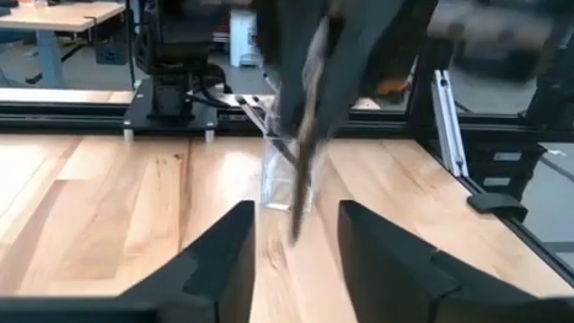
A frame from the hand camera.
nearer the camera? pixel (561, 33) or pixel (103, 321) pixel (103, 321)
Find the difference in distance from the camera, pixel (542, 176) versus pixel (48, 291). 221 cm
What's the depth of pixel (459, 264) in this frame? 7 cm
